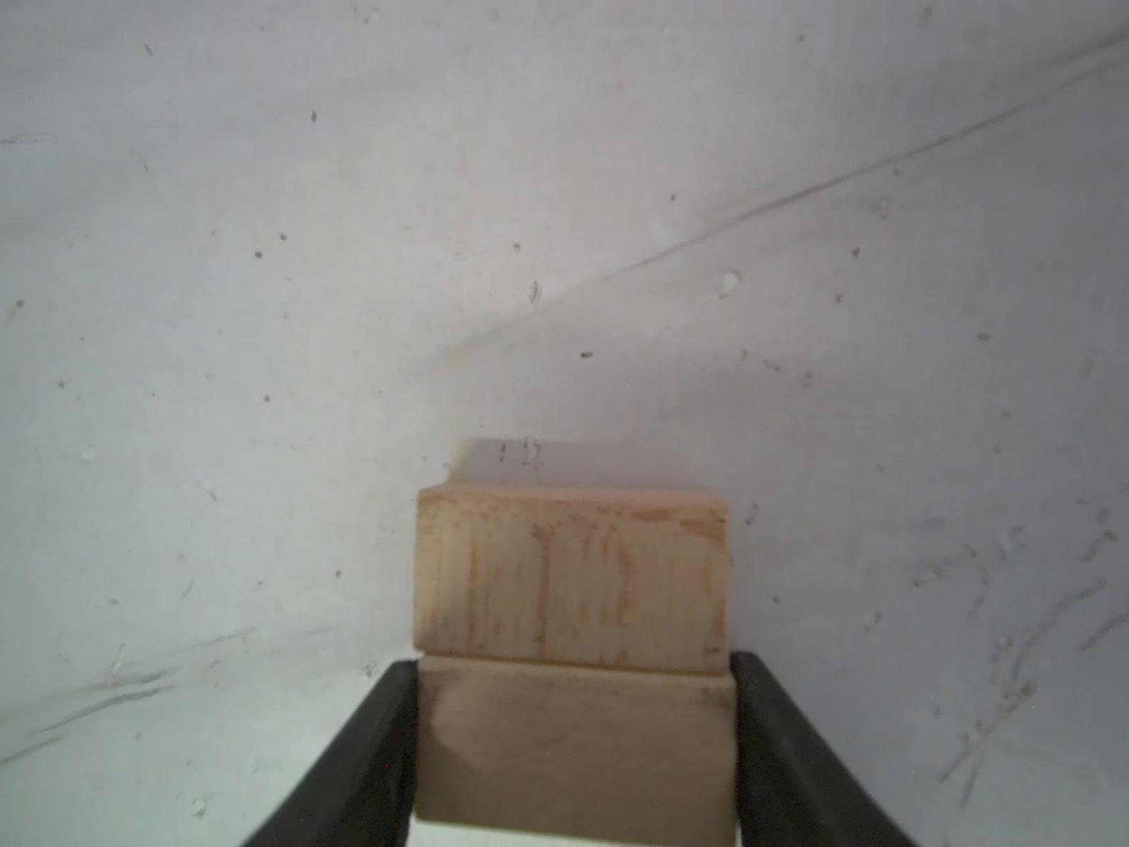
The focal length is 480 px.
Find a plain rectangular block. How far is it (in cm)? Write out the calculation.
Location: (574, 740)
Edges: (417, 745), (736, 759)
Size in the image = sqrt((736 - 417)**2 + (759 - 745)**2) = 319 px
Physical size ~ 5.5 cm
Depth = focal length * physical size / size in the image = 480 * 5.5 / 319 = 8.3 cm
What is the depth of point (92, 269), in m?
0.121
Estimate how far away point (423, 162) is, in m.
0.110
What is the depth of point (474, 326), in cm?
10.7
